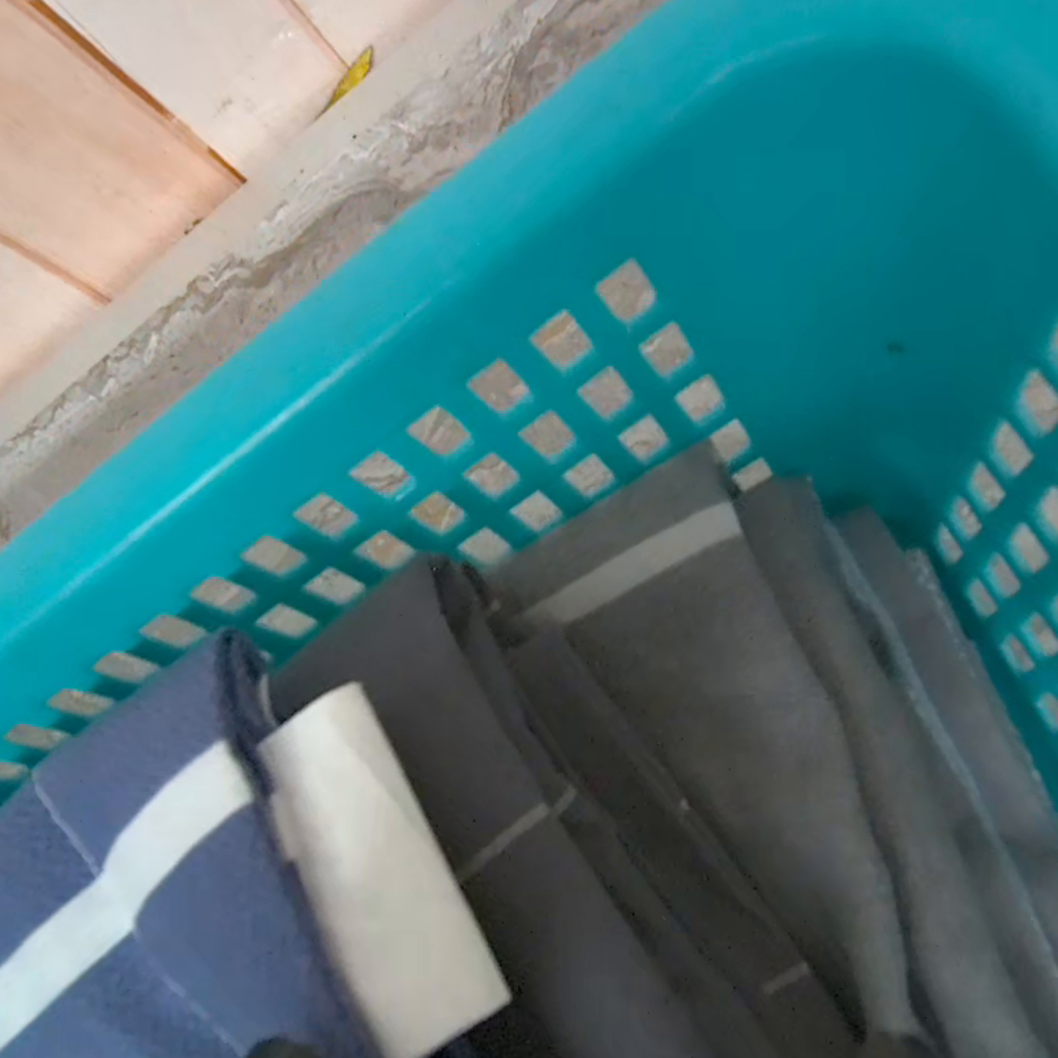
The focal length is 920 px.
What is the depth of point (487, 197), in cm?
10.7
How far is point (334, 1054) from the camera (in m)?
0.10
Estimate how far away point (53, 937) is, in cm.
12.3
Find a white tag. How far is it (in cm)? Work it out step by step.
Pixel: (363, 850)
Opposite edges: (295, 718), (452, 1039)
Size in the image = sqrt((452 - 295)**2 + (1039 - 718)**2) = 357 px
Physical size ~ 4.1 cm
Depth = focal length * physical size / size in the image = 920 * 4.1 / 357 = 10.6 cm
